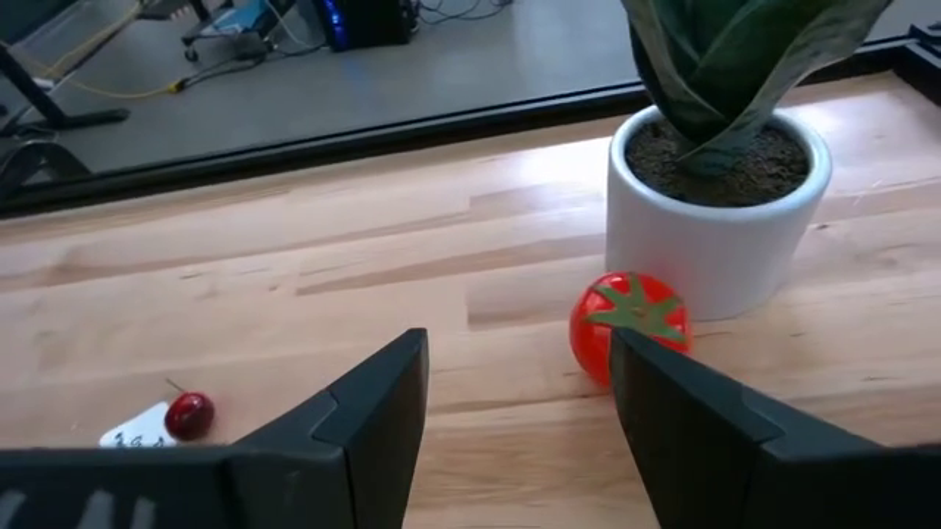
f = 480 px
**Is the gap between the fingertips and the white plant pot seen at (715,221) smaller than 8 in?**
Yes.

